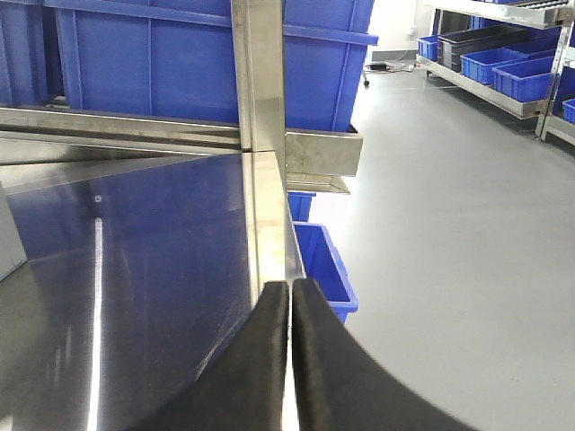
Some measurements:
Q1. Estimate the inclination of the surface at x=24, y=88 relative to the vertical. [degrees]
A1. 2

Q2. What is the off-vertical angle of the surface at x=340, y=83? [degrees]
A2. 3

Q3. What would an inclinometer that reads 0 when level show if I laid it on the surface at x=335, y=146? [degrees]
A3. 89

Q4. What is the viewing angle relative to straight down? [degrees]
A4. 62

